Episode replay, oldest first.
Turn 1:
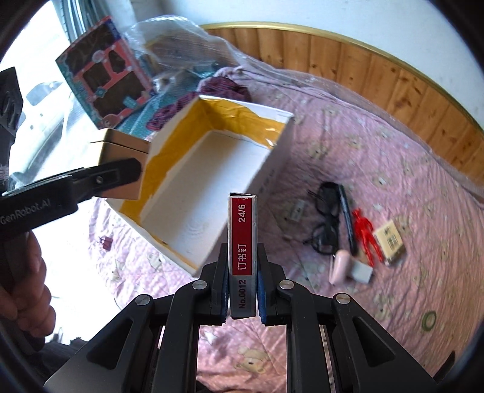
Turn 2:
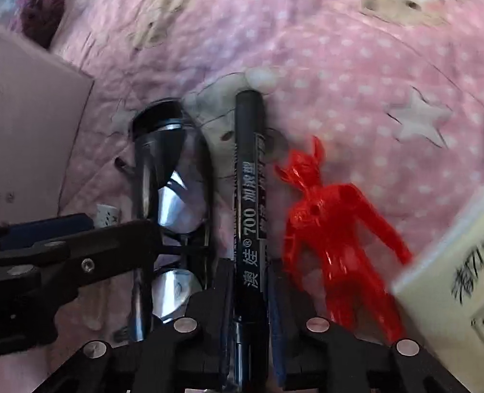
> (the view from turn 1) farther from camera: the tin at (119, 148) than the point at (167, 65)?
no
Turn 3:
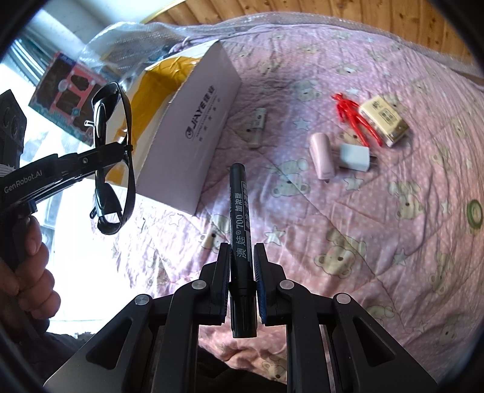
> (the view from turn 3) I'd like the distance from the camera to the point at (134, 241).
Looks like 32.9 centimetres.
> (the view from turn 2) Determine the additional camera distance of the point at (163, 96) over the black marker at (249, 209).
It's 5.0 centimetres farther away.
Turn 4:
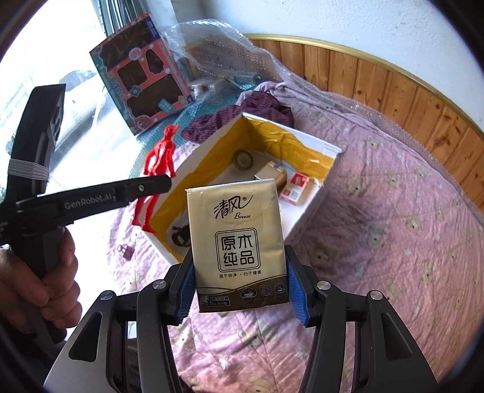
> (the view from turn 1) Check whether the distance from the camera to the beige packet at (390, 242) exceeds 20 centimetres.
yes
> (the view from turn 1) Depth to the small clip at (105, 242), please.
Roughly 36.5 centimetres from the viewpoint.
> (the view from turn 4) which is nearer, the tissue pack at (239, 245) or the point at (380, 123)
The tissue pack at (239, 245) is nearer the lens.
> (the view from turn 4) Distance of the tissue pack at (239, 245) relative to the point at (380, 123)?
58.3 centimetres
